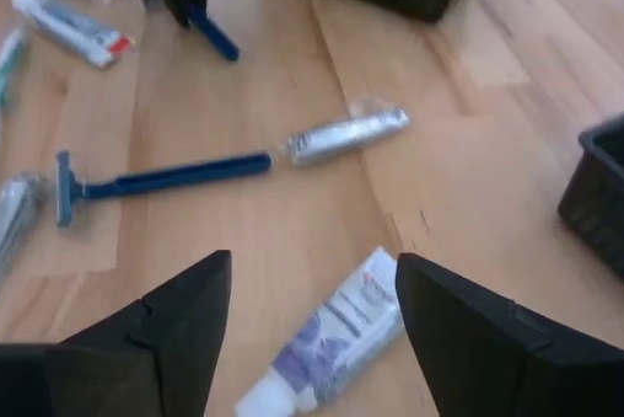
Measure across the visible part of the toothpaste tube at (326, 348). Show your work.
Physical size ≈ 2.8 cm
Edges: (304, 326), (355, 377)
Apparent size = √((355 − 304)² + (377 − 326)²) = 72 px
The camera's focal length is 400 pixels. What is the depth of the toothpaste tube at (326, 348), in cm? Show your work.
Depth = focal length × physical size ÷ apparent size = 400 × 2.8 ÷ 72 = 15.6 cm
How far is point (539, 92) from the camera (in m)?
0.268
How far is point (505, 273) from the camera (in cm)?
19.3
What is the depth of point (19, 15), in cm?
31.9
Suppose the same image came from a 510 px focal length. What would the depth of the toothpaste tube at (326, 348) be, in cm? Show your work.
Depth = focal length × physical size ÷ apparent size = 510 × 2.8 ÷ 72 = 19.8 cm
